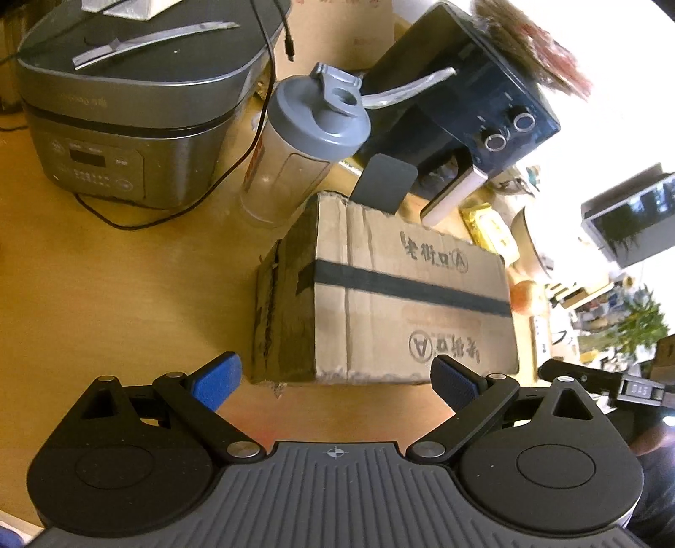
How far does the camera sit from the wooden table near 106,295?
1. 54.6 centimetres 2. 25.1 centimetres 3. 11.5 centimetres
2
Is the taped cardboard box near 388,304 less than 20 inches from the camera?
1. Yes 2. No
1
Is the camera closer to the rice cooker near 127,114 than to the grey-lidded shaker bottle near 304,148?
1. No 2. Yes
2
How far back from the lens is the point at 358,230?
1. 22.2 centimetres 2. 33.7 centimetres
1
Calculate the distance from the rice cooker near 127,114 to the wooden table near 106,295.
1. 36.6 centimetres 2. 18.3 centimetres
2
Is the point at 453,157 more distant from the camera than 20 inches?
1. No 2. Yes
1
